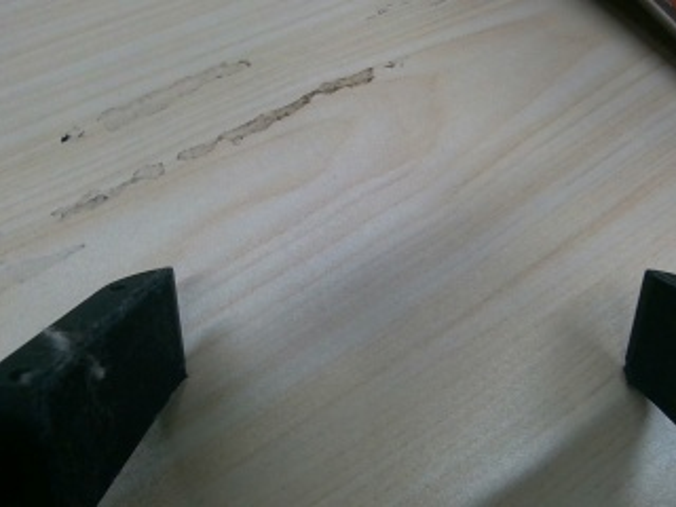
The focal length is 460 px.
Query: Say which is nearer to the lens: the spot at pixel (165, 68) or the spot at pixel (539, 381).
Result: The spot at pixel (539, 381).
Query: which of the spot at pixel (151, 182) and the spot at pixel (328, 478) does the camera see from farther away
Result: The spot at pixel (151, 182).
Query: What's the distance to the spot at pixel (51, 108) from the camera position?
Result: Approx. 135 mm.
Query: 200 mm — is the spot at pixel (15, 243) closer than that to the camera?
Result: Yes.
